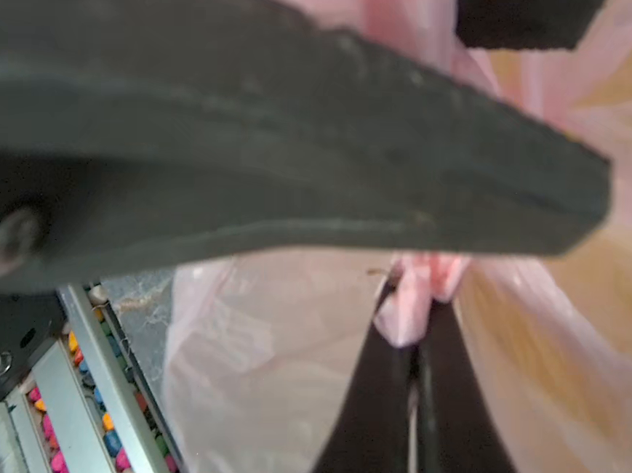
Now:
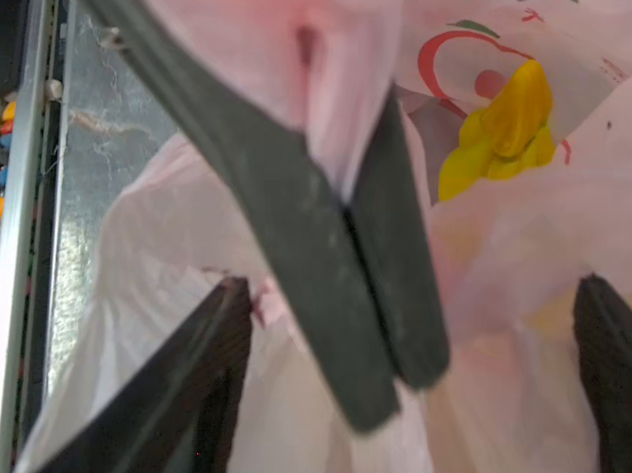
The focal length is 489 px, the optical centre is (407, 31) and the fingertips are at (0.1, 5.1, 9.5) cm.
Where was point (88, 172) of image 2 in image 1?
[155, 344]
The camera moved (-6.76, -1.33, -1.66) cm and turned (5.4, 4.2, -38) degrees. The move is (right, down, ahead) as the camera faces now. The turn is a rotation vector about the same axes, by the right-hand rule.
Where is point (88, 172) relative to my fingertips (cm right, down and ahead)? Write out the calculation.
In image 1: (155, 344)
Lens distortion: small, but non-square pixels can throw off triangulation
Depth by eye ≈ 28.2 cm
Right of the camera ≈ -18.5 cm
Down from the camera ≈ 7.6 cm
From the fingertips = (right, down, depth) - fingertips = (-18.5, 7.6, 28.2) - (0.1, 5.1, 9.5) = (-18.6, 2.5, 18.7) cm
Would the fingertips close on that exact spot? no
